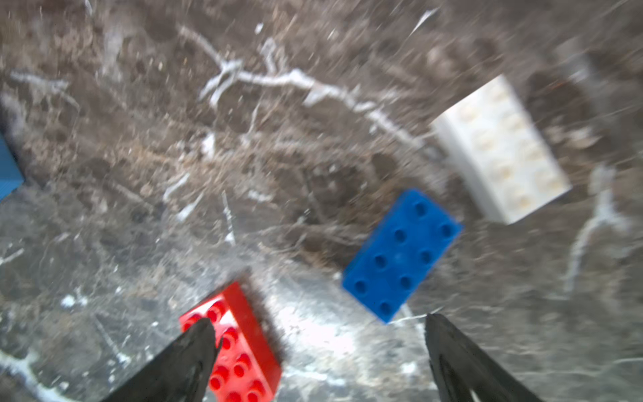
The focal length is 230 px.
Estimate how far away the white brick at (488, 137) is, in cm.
10.9
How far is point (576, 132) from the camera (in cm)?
12.8
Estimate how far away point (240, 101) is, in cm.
14.7
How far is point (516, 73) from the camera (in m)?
0.131
